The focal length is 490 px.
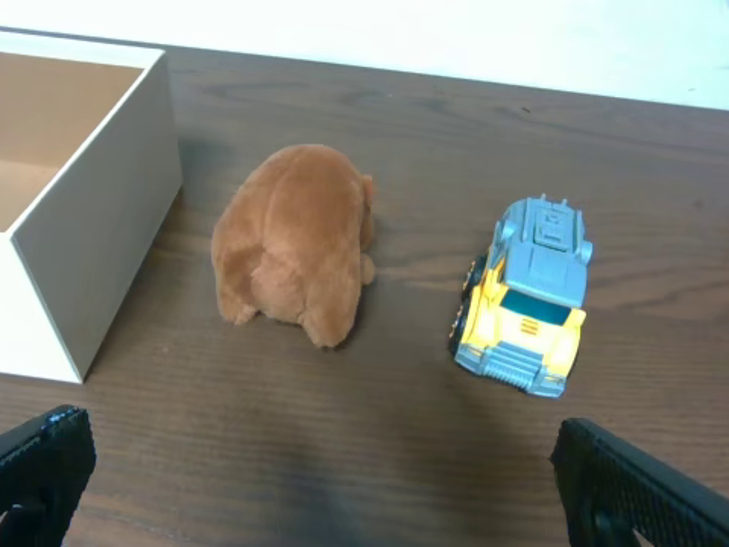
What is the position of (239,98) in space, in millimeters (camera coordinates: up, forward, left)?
(175, 480, 125)

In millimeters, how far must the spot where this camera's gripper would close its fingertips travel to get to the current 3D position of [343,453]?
154

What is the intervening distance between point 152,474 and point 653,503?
0.208 m

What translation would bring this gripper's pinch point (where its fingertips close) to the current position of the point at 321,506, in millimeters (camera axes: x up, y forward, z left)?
(-70, 126, 11)

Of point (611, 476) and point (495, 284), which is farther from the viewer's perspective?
point (495, 284)

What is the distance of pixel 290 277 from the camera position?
0.246m

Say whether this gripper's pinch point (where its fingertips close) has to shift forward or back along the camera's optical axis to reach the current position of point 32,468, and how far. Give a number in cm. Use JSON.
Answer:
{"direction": "back", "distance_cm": 2.1}

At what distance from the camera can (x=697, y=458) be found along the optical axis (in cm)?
27.0

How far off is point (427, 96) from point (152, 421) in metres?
0.433

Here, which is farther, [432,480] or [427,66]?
[427,66]

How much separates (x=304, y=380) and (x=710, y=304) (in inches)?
11.27

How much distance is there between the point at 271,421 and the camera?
245 mm

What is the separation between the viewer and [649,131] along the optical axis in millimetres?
543

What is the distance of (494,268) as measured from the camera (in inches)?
10.69

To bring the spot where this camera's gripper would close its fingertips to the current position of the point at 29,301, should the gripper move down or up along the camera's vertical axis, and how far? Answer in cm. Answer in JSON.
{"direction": "up", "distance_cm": 2.3}

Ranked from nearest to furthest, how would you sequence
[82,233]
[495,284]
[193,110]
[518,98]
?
1. [82,233]
2. [495,284]
3. [193,110]
4. [518,98]

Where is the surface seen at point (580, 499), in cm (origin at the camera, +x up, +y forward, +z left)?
(-4.0, 9.1, -3.8)

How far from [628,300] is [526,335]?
0.136 metres

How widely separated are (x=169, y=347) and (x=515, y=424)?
19.2cm

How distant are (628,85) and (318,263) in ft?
1.690

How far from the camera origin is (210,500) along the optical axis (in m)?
0.214

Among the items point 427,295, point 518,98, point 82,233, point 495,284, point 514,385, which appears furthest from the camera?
point 518,98

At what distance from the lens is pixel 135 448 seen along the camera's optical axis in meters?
0.224

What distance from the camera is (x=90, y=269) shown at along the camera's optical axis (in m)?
0.231

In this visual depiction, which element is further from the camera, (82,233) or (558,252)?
(558,252)

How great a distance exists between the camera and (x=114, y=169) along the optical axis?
0.245m

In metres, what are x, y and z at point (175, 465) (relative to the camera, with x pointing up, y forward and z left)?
(-0.089, 0.222, 0.088)
